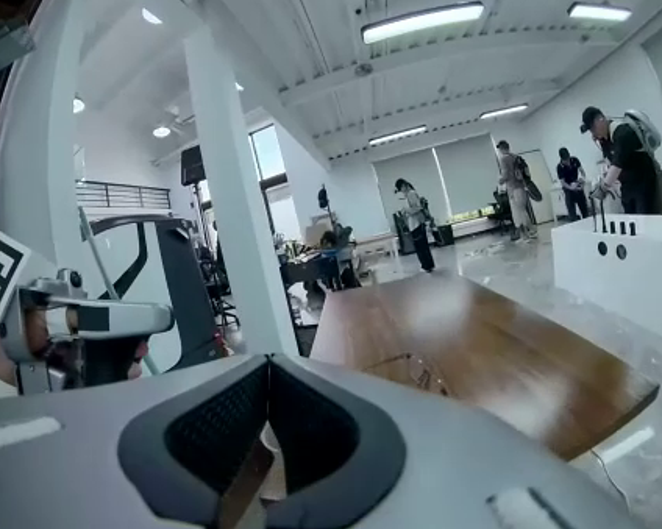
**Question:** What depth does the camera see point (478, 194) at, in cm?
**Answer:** Close to 519.1 cm.

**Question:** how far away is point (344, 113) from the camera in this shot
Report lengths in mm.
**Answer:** Approximately 3635 mm.

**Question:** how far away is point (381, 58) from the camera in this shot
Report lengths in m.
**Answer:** Estimated at 2.226 m.

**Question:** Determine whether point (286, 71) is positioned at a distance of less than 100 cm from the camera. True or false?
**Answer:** false

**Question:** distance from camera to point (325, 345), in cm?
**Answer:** 66.8 cm from the camera.

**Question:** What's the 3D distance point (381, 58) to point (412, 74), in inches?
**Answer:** Approximately 36.2 in.

